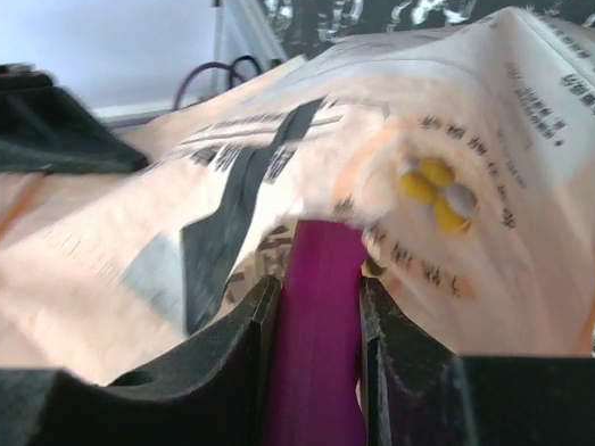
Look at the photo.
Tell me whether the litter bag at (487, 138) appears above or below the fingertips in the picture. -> above
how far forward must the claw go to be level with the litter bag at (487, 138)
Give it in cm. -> 2.3 cm
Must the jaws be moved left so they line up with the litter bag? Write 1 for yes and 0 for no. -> 0
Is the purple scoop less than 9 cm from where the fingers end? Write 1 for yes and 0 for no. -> 1
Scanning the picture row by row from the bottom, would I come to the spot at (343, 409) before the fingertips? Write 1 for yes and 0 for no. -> 1
